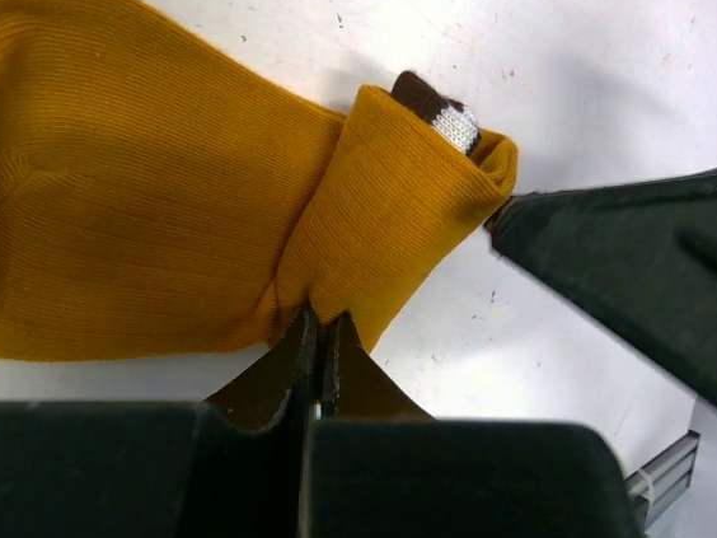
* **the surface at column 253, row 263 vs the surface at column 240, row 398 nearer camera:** The surface at column 240, row 398
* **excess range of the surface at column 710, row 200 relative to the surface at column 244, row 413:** 2 centimeters
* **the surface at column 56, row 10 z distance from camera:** 10 centimeters
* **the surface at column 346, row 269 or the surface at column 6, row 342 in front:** The surface at column 6, row 342
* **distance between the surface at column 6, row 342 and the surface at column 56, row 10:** 7 centimeters
